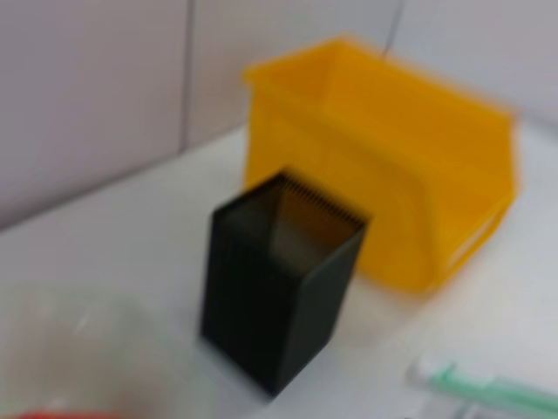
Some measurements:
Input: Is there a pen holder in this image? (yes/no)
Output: Yes
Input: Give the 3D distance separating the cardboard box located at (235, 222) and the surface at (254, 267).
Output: I'd need a view that shows the cardboard box, and this one doesn't.
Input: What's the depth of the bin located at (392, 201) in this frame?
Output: Seen from the camera, the bin located at (392, 201) lies at a depth of 39.0 centimeters.
